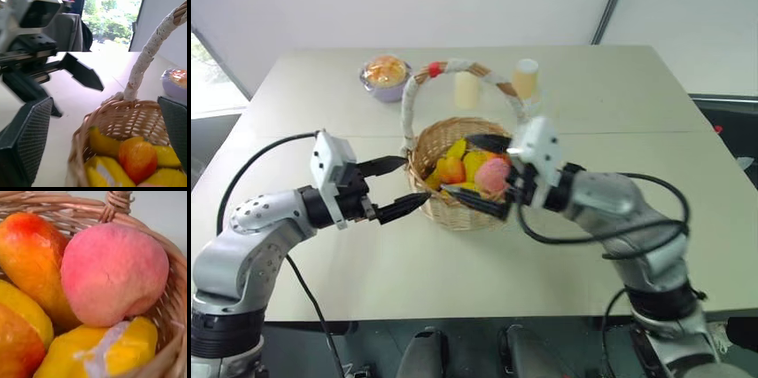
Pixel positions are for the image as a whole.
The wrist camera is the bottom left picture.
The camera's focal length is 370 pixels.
range the orange-red mango at x=30, y=258 to the round pink peach at x=115, y=273 ... 0.068 m
true distance the point at x=160, y=357 to the point at x=63, y=204 ... 0.150 m
the round pink peach at x=115, y=273 depth (from camera) ... 0.207 m
lens-to-orange-red mango at x=30, y=258 distance ... 0.246 m
estimated depth of the point at x=167, y=317 ... 0.217 m
the point at x=167, y=317 distance from the point at x=81, y=258 ... 0.061 m
viewer distance to the point at x=16, y=229 ... 0.249 m
